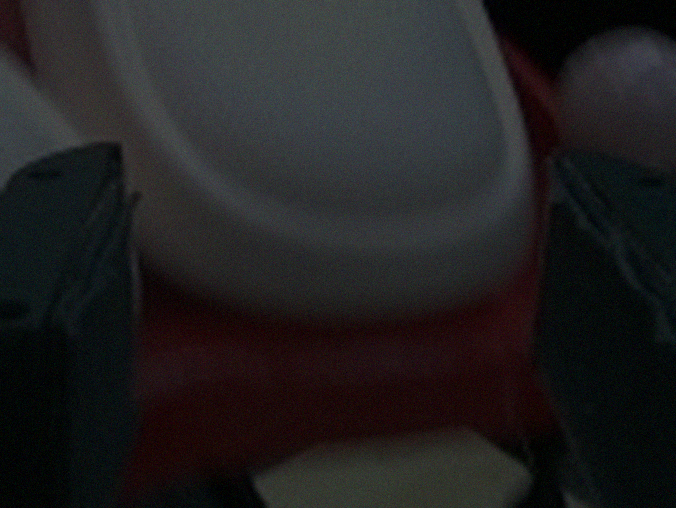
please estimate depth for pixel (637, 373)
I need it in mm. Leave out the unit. 93
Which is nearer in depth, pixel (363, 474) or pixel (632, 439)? pixel (632, 439)
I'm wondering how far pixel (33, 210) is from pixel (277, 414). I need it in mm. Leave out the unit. 97
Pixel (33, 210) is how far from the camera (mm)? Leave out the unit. 96
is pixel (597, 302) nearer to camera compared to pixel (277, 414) yes
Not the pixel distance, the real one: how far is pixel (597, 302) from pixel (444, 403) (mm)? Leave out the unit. 100
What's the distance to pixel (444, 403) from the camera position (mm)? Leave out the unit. 198
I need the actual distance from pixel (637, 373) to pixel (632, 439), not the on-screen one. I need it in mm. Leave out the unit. 6
